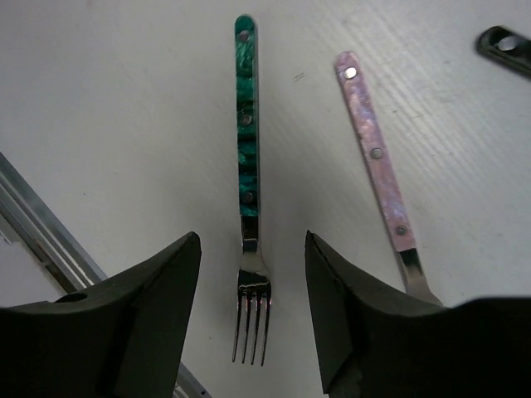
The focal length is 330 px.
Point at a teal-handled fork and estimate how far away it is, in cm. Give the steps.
Location: (253, 275)
Edge pixels: (251, 364), (254, 22)
Apparent span = sqrt((254 - 251)**2 + (364 - 22)**2) = 342 px
Real span ~ 22.8 cm
Depth = focal length * real span / apparent span = 330 * 22.8 / 342 = 22.0 cm
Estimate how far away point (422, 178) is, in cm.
18.6
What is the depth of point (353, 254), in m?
0.205
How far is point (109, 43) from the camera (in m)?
0.209
